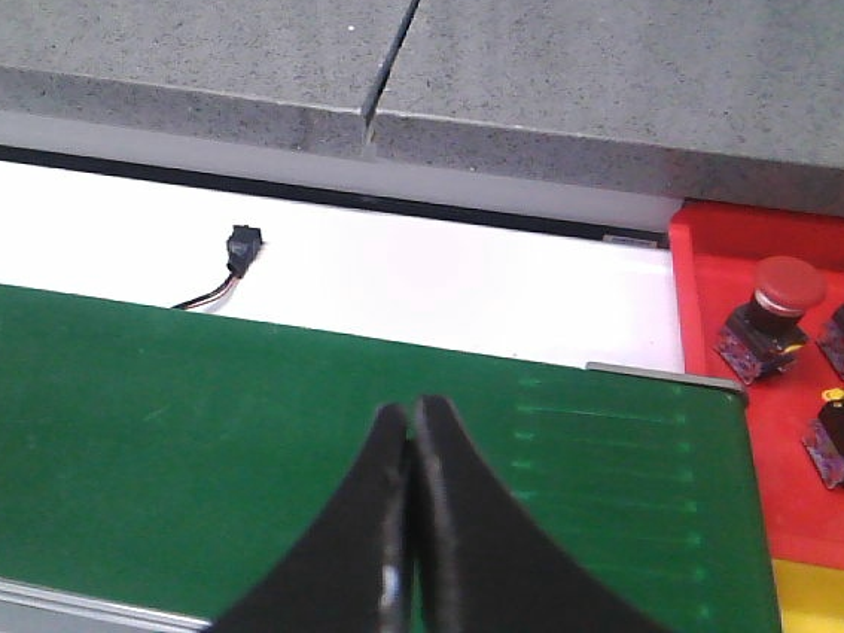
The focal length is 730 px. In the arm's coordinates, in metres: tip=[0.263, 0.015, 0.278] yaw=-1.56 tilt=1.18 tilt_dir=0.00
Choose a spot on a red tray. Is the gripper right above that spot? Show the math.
Red tray: at (822, 527)
Going straight down, the gripper lands: below the picture
Gap right in the picture ≈ 0.213 m
Gap up in the picture ≈ 0.123 m
Picture right, in the arm's axes = (cos(yaw), sin(yaw)) = (cos(-1.56), sin(-1.56)) = (0.011, -1.000)
Picture up, in the arm's axes = (-sin(yaw), cos(yaw)) = (1.000, 0.011)
Move = gap right × picture right + gap up × picture up = 0.213 × (0.011, -1.000) + 0.123 × (1.000, 0.011) = (0.125, -0.212) m
New position = tip + move = (0.263, 0.015) + (0.125, -0.212) = (0.388, -0.197) m
Length of the move = √(0.125² + (-0.212)²) = 0.246 m
Lined up (within 0.02 m)? 0.246 ≥ 0.02, so no
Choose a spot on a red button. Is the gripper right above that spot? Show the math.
Red button: at (789, 282)
Going straight down, the gripper lands: below the picture
Gap right in the picture ≈ 0.206 m
Gap up in the picture ≈ 0.222 m
Picture right, in the arm's axes = (cos(yaw), sin(yaw)) = (cos(-1.56), sin(-1.56)) = (0.011, -1.000)
Picture up, in the arm's axes = (-sin(yaw), cos(yaw)) = (1.000, 0.011)
Move = gap right × picture right + gap up × picture up = 0.206 × (0.011, -1.000) + 0.222 × (1.000, 0.011) = (0.224, -0.204) m
New position = tip + move = (0.263, 0.015) + (0.224, -0.204) = (0.487, -0.189) m
Length of the move = √(0.224² + (-0.204)²) = 0.303 m
Lined up (within 0.02 m)? 0.303 ≥ 0.02, so no
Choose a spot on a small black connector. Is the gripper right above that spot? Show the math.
Small black connector: at (243, 245)
Going straight down, the gripper lands: below the picture
Gap right in the picture ≈ -0.116 m
Gap up in the picture ≈ 0.319 m
Picture right, in the arm's axes = (cos(yaw), sin(yaw)) = (cos(-1.56), sin(-1.56)) = (0.011, -1.000)
Picture up, in the arm's axes = (-sin(yaw), cos(yaw)) = (1.000, 0.011)
Move = gap right × picture right + gap up × picture up = -0.116 × (0.011, -1.000) + 0.319 × (1.000, 0.011) = (0.318, 0.120) m
New position = tip + move = (0.263, 0.015) + (0.318, 0.120) = (0.581, 0.135) m
Length of the move = √(0.318² + 0.120²) = 0.340 m
Lined up (within 0.02 m)? 0.340 ≥ 0.02, so no
